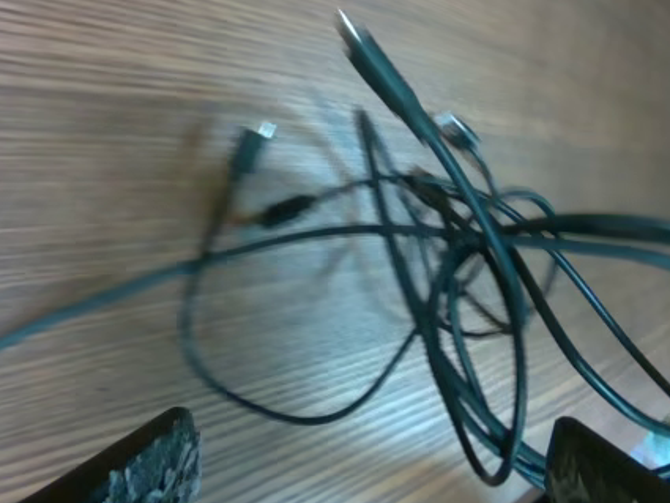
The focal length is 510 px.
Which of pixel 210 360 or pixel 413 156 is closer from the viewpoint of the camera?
pixel 210 360

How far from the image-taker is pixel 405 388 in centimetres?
32.0

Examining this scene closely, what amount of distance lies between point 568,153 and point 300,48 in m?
0.27

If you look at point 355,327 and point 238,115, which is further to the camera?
point 355,327

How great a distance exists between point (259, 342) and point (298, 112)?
10.8 cm

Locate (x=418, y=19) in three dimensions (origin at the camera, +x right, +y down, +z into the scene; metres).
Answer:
(0.045, -0.124, 0.272)

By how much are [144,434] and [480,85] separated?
29.5 centimetres

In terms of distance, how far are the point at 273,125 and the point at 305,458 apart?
0.17m

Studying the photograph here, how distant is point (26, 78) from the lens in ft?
0.56

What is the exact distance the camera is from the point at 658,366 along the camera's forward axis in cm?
67.3

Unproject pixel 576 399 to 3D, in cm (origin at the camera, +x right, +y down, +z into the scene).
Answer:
(24.8, 15.2, 50.2)

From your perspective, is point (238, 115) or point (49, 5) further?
point (238, 115)

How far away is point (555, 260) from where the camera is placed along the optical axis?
1.381 feet

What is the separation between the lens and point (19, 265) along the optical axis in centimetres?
17.8

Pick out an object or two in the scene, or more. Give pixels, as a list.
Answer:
- cables (457, 271)

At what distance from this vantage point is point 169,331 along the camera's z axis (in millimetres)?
215

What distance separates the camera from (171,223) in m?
0.21

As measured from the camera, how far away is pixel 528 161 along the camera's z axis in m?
0.37
